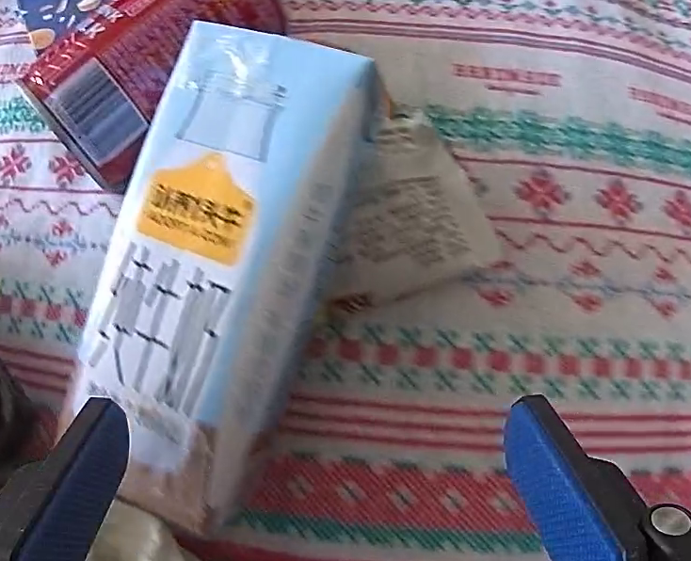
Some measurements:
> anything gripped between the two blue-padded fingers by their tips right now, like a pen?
No, no pen there.
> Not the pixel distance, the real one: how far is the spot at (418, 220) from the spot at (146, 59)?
93 millimeters
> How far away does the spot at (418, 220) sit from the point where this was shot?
163 millimeters
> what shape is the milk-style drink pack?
It's a tall rectangular box.
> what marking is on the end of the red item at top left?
A barcode.
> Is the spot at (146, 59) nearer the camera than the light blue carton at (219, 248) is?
no
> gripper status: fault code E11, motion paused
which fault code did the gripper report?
The gripper reported fault code E11.
